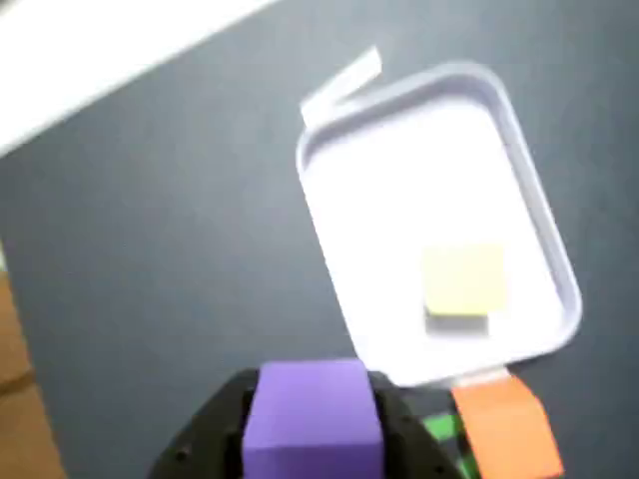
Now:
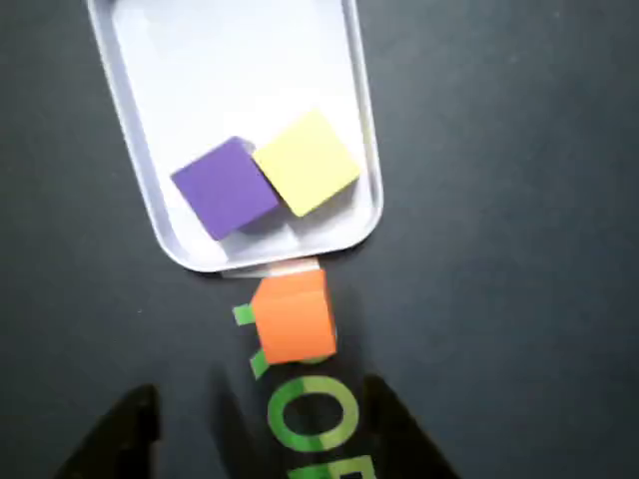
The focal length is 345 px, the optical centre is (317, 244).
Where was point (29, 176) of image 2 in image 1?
[178, 329]
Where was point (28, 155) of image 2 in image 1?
[177, 311]
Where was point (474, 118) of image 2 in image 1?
[573, 227]
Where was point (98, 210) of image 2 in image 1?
[236, 353]
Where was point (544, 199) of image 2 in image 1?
out of view
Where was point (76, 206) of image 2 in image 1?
[217, 351]
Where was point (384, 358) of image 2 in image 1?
out of view
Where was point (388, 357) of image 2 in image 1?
out of view
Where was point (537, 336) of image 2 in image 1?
out of view
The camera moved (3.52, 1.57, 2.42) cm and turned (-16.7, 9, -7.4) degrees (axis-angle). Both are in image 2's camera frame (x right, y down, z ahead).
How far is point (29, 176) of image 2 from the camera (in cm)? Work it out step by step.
Match in image 1: (178, 329)
Lens distortion: small
Without the rotation = (178, 329) rotated by (16.7, -9, 7.4) degrees = (110, 206)
Parallax in x = 110 - 29 = 81 px
Pixels from centre = 110 - 317 = -207 px
Depth = (focal length * move right - pixels from centre * move ahead) / parallax = (345 * 3.52 - (-207) * 2.42) / 81 = (1214.4 - (-500.94)) / 81 = 1715.34 / 81 = 21.2 cm
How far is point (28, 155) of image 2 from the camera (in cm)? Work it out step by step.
Match in image 1: (177, 311)
Lens distortion: small
Without the rotation = (177, 311) rotated by (16.7, -9, 7.4) degrees = (108, 187)
Parallax in x = 108 - 28 = 80 px
Pixels from centre = 108 - 317 = -209 px
Depth = (focal length * move right - pixels from centre * move ahead) / parallax = (345 * 3.52 - (-209) * 2.42) / 80 = (1214.4 - (-505.78)) / 80 = 1720.18 / 80 = 21.5 cm
